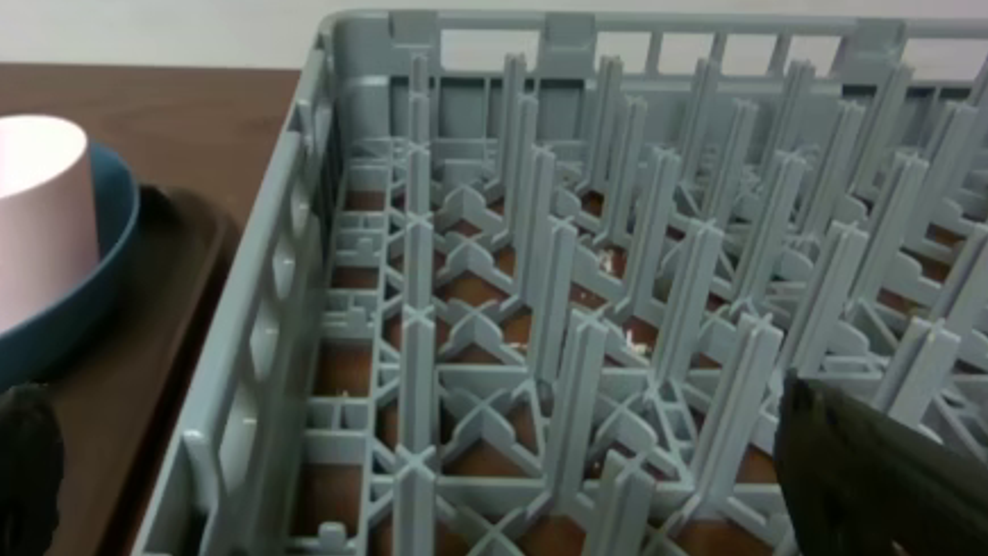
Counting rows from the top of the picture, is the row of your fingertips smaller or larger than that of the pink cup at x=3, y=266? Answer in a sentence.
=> The row number is larger for the fingertips.
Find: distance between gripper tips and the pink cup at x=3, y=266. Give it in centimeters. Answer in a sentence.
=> It measures 26.1 cm.
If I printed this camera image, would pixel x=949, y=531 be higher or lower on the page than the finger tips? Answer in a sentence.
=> In the camera image, pixel x=949, y=531 appears lower than the finger tips.
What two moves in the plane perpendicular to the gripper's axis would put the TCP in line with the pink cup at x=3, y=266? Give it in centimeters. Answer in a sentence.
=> Move the gripper 16.4 cm to the left and 8.7 cm down.
